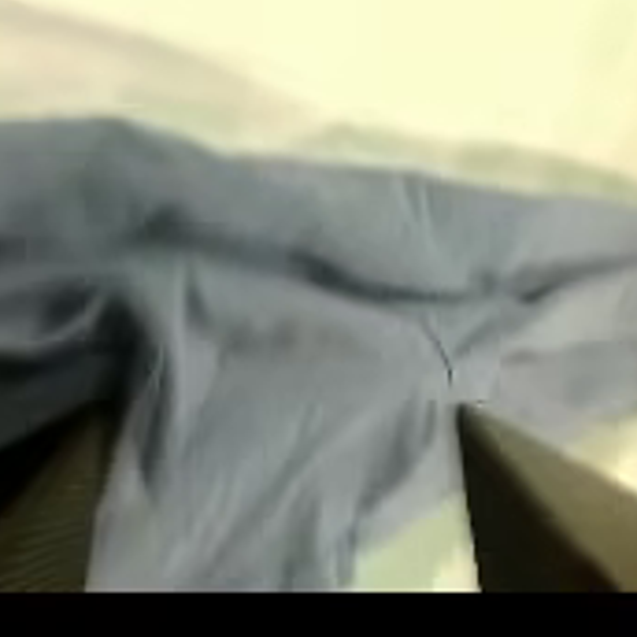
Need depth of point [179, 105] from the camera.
~8.0 inches

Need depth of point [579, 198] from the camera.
~15.7 inches

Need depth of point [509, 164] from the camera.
~13.7 inches

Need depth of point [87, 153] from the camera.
~7.1 inches

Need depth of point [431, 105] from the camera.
~11.3 inches

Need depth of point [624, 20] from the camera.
~14.8 inches

